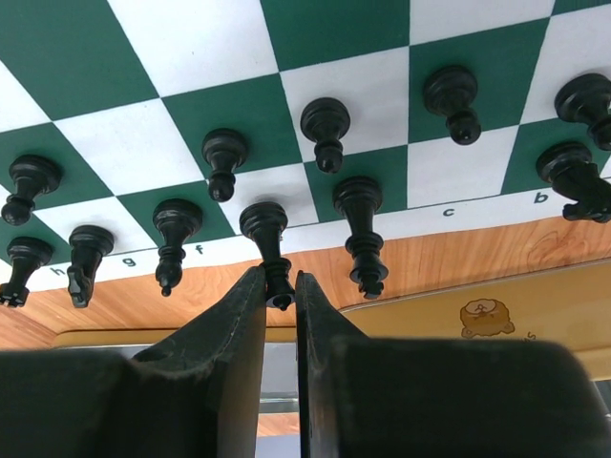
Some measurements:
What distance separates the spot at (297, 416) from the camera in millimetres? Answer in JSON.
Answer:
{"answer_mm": 465}
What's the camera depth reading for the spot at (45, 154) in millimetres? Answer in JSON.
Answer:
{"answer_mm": 138}
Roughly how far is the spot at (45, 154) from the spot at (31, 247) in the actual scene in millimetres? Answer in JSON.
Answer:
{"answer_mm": 57}
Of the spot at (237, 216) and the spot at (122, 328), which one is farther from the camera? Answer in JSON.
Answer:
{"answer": "spot at (122, 328)"}
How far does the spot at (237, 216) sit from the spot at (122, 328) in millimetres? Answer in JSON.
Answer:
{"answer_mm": 142}
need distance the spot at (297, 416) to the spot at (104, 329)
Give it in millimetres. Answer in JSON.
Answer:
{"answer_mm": 282}
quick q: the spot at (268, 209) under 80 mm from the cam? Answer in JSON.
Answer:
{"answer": false}
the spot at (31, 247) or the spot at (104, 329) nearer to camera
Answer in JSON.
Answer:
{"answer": "spot at (31, 247)"}
